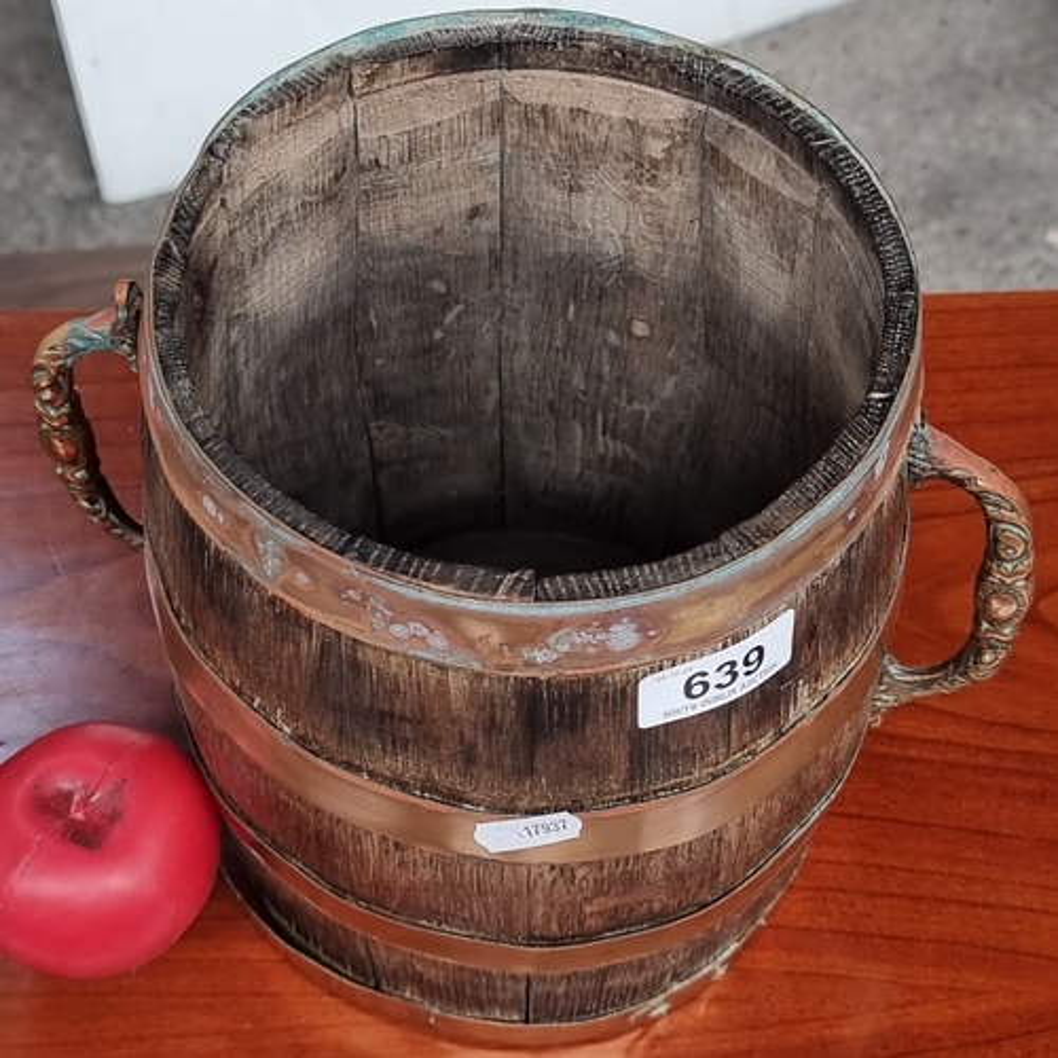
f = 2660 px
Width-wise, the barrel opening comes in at 17 cm.
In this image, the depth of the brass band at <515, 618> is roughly 69 cm.
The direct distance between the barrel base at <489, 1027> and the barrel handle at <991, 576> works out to 23 cm.
